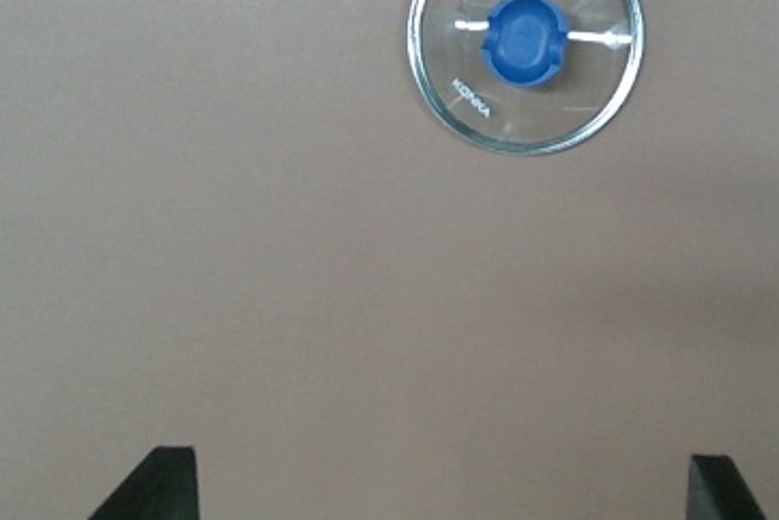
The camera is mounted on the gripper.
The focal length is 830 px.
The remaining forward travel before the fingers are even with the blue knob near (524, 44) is 40.7 cm.
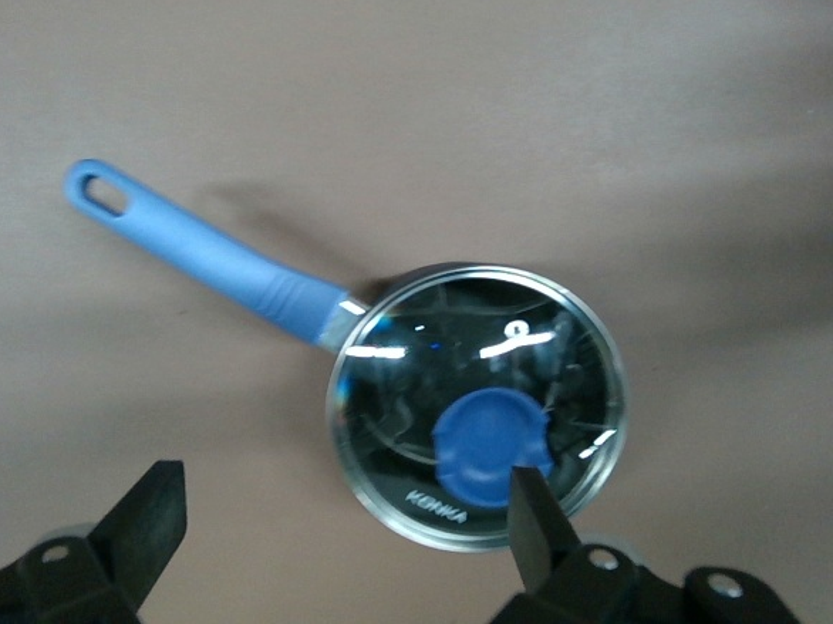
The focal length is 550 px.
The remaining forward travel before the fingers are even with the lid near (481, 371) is 14.7 cm.
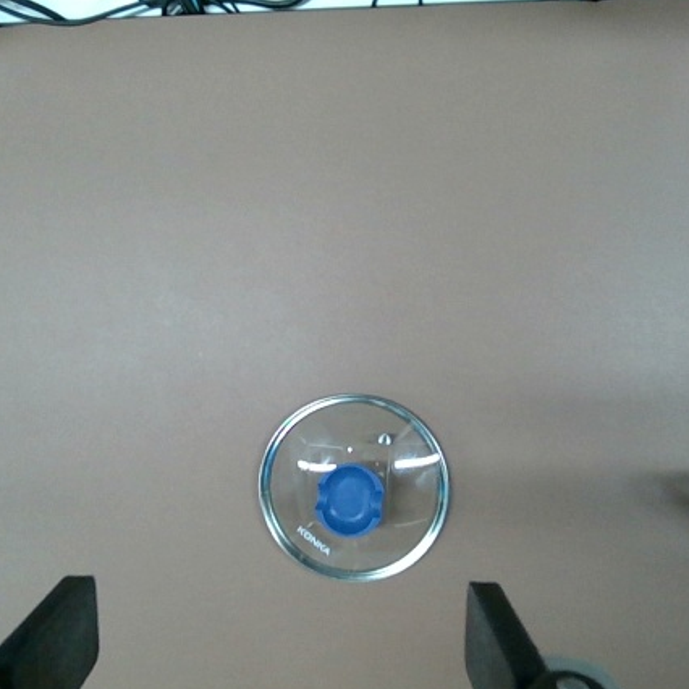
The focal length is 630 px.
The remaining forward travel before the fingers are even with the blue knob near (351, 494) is 35.4 cm.
